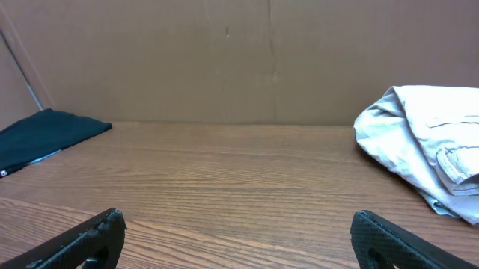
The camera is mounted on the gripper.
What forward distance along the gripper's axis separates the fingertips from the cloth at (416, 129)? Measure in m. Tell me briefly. About 0.263 m, forward only.
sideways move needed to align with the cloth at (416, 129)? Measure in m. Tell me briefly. 0.269 m to the right.
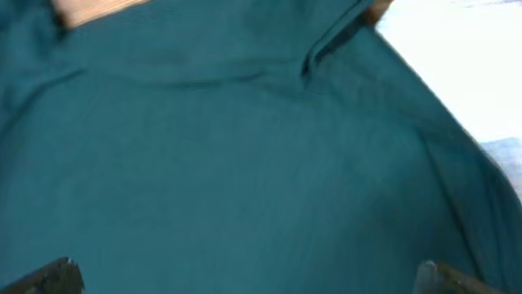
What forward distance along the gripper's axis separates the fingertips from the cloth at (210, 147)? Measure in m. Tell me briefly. About 0.209 m, forward only.
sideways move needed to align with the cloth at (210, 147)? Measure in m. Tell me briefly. 0.033 m to the left.
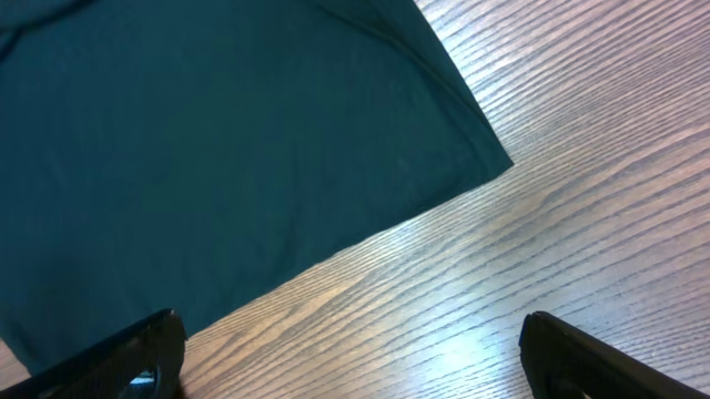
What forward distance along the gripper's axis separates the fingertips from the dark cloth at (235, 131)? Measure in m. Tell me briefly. About 0.249 m, forward only.
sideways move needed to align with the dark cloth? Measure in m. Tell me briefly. 0.107 m to the left.
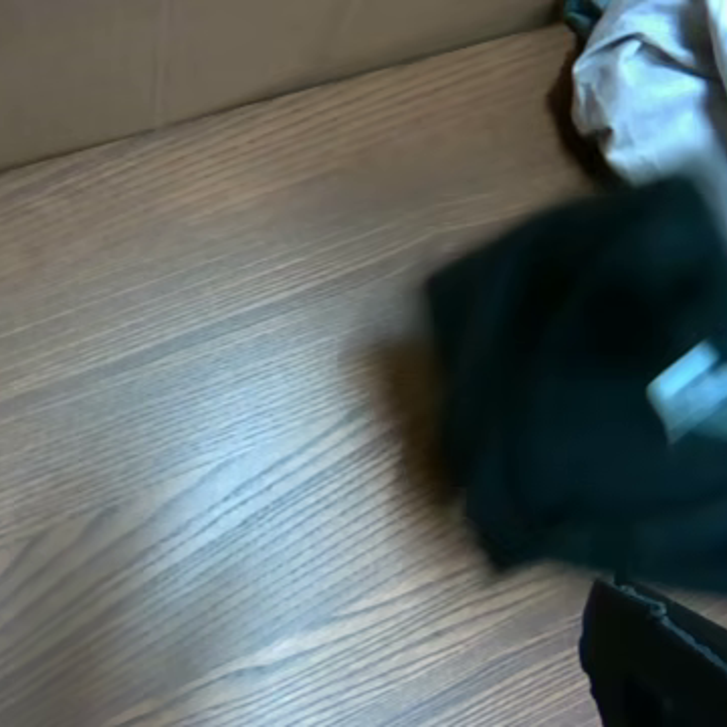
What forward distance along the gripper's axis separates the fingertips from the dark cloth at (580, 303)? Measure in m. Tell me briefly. About 0.213 m, forward only.
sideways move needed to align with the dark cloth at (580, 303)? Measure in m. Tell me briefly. 0.141 m to the right.
